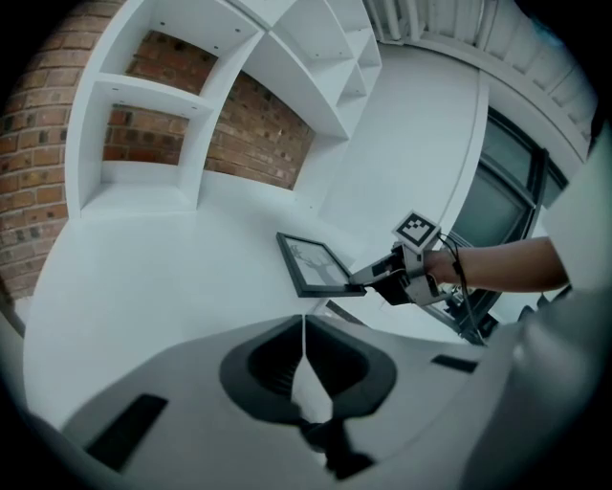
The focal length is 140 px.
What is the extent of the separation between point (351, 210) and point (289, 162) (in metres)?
0.526

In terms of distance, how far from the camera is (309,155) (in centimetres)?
85.7

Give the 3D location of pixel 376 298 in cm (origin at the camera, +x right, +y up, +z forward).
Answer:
(58.6, -43.1, 106.4)

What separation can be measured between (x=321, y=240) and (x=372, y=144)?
25.95 inches

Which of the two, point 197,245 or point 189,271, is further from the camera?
point 197,245

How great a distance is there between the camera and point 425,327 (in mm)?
868

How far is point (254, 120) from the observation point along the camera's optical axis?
547mm

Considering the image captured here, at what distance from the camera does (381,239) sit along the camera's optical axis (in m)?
0.764

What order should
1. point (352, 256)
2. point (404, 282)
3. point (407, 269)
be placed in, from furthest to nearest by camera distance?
point (352, 256)
point (404, 282)
point (407, 269)

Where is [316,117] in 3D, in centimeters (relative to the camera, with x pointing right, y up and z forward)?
(6.5, 65.3, 59.3)

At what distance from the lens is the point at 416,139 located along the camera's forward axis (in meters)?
0.601

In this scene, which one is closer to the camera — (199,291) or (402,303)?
(199,291)

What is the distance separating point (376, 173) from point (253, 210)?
26.02 inches

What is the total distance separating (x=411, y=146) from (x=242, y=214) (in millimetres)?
976

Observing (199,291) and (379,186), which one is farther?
(379,186)

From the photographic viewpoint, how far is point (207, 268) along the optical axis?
183 mm

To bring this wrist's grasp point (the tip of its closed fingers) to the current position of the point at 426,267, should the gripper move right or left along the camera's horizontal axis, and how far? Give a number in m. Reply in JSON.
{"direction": "right", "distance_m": 0.190}

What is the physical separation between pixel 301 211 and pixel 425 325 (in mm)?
1294

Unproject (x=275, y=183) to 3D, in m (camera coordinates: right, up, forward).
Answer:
(-0.189, 0.414, 0.911)

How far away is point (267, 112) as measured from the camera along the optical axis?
1.854 ft

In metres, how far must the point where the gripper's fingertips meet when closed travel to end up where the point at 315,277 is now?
0.148

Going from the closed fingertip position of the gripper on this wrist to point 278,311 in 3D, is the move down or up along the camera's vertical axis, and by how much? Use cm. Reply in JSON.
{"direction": "down", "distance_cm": 3.1}

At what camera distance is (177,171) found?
0.367m

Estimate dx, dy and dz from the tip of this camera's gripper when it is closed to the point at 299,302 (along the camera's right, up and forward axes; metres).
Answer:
(-0.014, -0.031, 0.091)

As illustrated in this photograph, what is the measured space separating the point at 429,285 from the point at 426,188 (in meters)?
0.780

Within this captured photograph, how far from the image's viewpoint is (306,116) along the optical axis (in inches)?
24.23

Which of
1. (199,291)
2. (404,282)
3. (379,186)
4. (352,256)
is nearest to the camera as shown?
(199,291)
